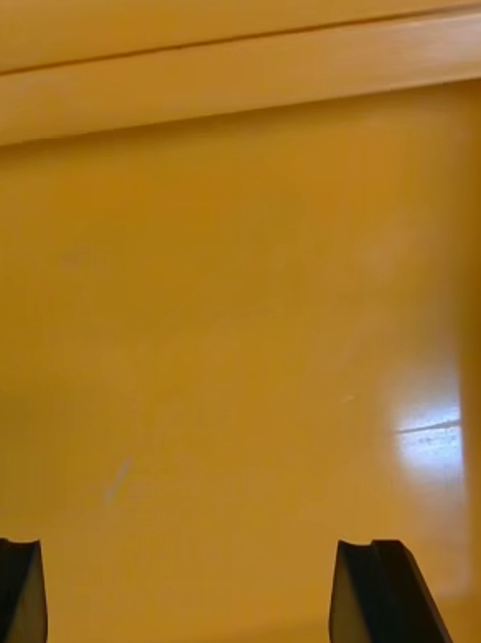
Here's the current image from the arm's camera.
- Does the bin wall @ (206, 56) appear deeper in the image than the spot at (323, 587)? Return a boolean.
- false
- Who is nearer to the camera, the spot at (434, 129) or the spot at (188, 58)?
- the spot at (188, 58)
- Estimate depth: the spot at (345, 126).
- 0.211 metres
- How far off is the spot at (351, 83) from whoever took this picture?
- 0.143 metres
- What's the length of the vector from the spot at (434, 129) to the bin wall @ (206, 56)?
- 0.108 metres
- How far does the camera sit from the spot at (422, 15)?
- 0.139 metres
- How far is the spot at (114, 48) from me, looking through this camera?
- 0.133 metres
